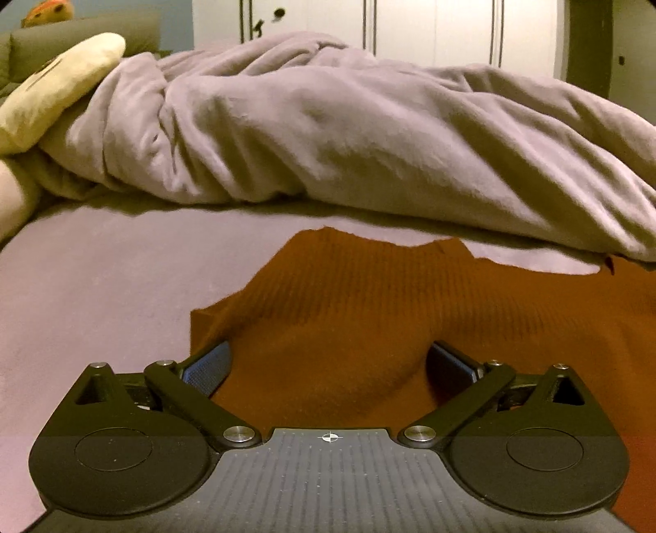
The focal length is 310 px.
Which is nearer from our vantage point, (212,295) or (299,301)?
(299,301)

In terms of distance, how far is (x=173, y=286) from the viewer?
18.9cm

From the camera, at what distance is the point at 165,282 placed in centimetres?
19.2

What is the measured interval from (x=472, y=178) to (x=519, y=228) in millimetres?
60

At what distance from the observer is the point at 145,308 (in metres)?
0.17

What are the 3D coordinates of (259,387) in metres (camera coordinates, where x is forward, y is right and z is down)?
(0.118, -0.029, 0.050)

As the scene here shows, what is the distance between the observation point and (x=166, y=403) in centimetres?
7.4

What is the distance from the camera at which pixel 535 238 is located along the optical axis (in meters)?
0.23

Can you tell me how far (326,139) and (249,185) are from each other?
83 millimetres

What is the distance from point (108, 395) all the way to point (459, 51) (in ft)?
6.73

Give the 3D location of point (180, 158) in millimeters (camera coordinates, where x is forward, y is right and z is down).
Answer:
(256, -144, -107)

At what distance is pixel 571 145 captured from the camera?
206 mm

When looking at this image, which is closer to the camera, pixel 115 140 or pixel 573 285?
pixel 573 285

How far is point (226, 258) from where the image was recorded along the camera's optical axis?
213mm

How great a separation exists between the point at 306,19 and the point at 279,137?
184.8 cm

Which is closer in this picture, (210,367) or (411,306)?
(210,367)

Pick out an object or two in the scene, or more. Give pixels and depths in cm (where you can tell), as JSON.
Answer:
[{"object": "cream plush pillow", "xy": [53, 90]}, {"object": "lilac bed sheet", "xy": [103, 287], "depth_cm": 18.7}, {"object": "rust-brown knitted garment", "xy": [410, 312], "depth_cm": 14.9}, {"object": "big rumpled lilac blanket", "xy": [369, 135], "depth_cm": 22.3}]

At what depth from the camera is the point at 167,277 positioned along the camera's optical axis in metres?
0.20
